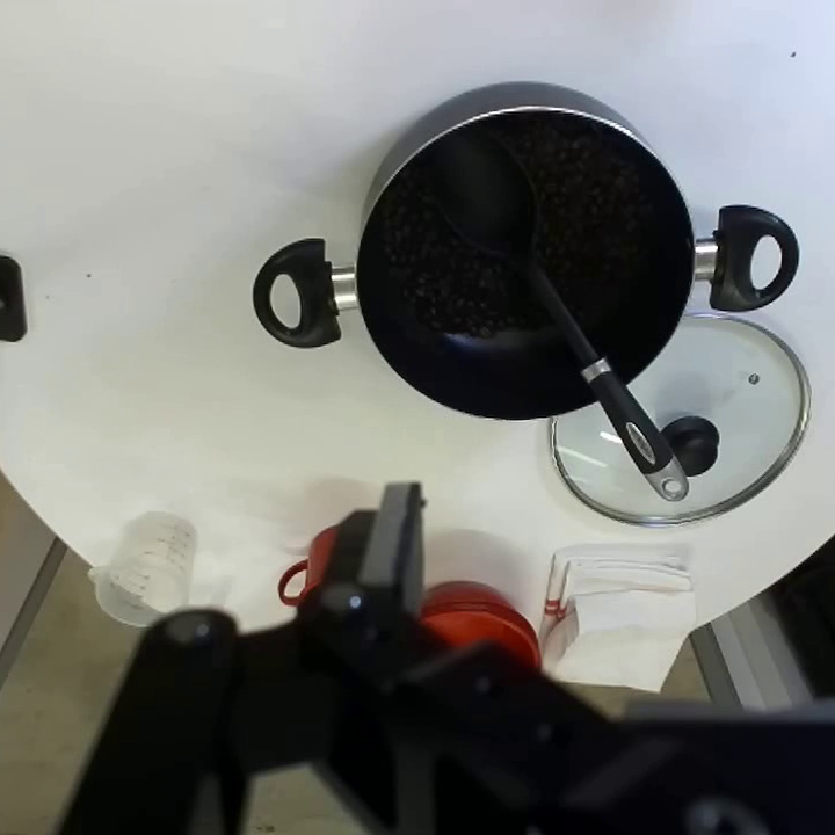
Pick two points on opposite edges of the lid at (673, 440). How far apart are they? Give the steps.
Real size ≈ 24.2 cm
Edges: (589, 506), (790, 351)
Apparent size = sqrt((790 - 589)^2 + (506 - 351)^2) = 254 px
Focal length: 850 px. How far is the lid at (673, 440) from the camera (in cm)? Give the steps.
Distance = focal length * real size / apparent size = 850 * 24.2 / 254 = 81.0 cm
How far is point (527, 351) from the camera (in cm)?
74.9
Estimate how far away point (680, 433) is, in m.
0.797
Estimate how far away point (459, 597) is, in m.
0.896
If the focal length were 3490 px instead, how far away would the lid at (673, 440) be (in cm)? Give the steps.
Distance = focal length * real size / apparent size = 3490 * 24.2 / 254 = 332.5 cm
